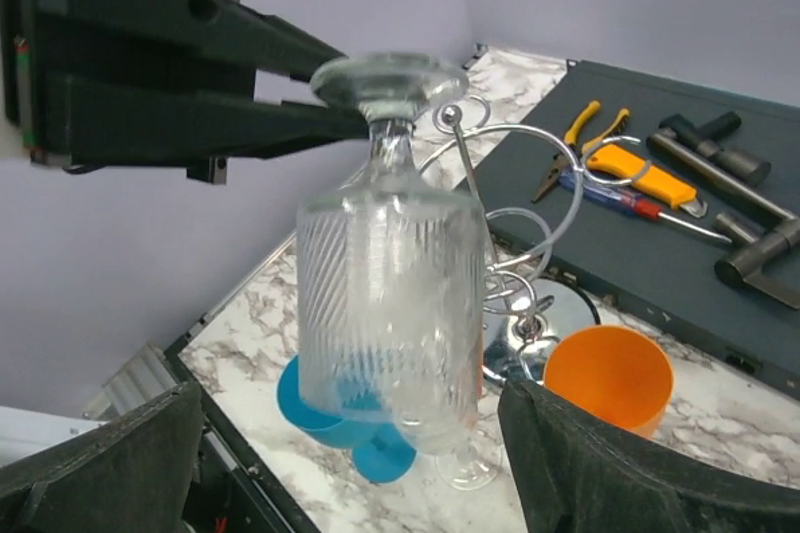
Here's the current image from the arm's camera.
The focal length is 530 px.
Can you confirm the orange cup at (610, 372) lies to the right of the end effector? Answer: yes
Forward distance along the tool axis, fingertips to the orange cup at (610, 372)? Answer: around 0.157 metres
